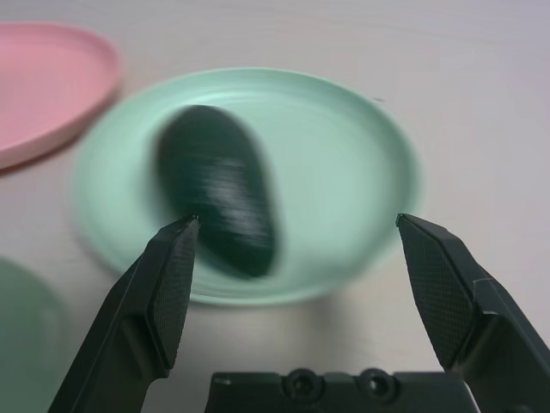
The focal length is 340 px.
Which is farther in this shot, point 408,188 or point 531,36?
point 531,36

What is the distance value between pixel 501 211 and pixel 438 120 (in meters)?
0.093

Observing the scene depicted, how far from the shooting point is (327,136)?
0.239 m

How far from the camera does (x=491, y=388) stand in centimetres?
7.7

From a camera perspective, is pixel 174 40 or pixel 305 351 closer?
pixel 305 351

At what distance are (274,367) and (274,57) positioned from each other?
28.1 centimetres

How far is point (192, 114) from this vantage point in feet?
0.621

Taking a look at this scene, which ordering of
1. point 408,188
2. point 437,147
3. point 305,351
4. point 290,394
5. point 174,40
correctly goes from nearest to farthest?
point 290,394, point 305,351, point 408,188, point 437,147, point 174,40

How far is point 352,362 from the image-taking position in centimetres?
14.5

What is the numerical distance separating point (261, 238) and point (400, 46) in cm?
29.8

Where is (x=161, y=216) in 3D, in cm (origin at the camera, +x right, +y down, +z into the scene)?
(-6.2, 0.6, 19.3)

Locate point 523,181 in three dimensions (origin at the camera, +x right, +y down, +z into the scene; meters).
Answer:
(0.171, -0.017, 0.226)

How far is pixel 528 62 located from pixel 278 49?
0.828 ft

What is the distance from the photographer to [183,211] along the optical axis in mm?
164

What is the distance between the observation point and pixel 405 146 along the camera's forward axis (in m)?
0.211

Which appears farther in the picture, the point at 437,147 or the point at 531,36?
the point at 531,36

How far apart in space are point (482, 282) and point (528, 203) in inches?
6.73

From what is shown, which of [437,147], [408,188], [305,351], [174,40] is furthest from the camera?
[174,40]

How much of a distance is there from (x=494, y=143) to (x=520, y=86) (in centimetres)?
10.4

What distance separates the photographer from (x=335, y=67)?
12.48 inches

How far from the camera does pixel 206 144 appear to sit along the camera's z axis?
17.5 cm

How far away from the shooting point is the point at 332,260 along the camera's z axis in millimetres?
176

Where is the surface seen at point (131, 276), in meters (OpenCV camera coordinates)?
(-0.037, 0.019, 0.089)
